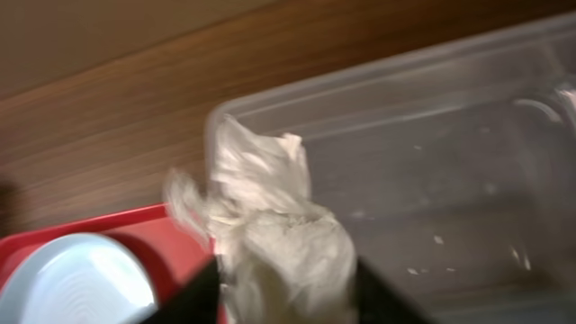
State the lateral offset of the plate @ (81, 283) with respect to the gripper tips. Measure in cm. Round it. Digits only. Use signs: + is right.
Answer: -21
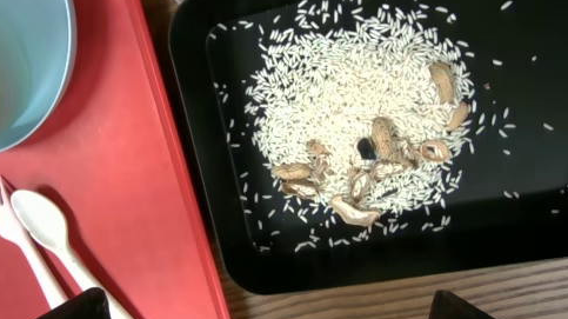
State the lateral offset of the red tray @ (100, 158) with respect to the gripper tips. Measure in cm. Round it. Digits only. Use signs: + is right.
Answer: -13
